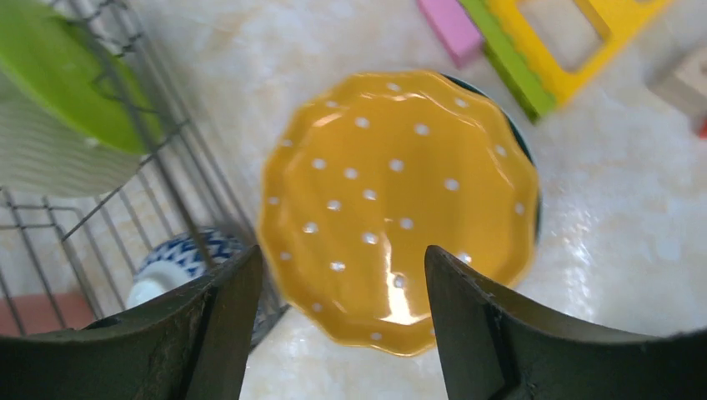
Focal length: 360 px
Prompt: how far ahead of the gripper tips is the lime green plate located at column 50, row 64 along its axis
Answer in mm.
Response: 154 mm forward.

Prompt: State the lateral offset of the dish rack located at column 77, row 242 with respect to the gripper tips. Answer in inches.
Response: Maybe 12.4 in left.

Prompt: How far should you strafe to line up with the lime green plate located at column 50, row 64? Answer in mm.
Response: Should be 208 mm left.

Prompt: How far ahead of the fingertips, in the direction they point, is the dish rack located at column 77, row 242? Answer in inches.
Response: 5.9 in along the approach axis.

